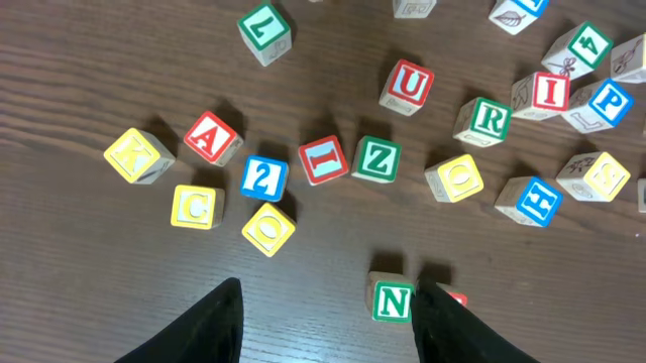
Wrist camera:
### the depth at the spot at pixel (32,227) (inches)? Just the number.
10.2

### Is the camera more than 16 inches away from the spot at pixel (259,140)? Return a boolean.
false

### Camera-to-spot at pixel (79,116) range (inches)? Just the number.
10.4

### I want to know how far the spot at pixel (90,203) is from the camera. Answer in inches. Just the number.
10.3

